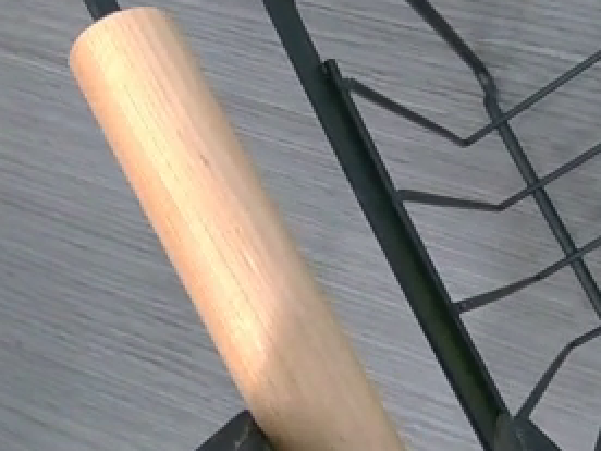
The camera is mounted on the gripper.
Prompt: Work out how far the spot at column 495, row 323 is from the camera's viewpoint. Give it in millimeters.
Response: 308 mm

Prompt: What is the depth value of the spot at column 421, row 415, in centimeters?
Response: 31.8 cm

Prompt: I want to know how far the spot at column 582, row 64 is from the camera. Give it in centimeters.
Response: 29.8 cm

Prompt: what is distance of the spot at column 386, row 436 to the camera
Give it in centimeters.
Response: 12.5 cm

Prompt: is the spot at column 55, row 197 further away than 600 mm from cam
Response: no

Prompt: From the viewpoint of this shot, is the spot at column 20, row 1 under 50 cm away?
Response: yes

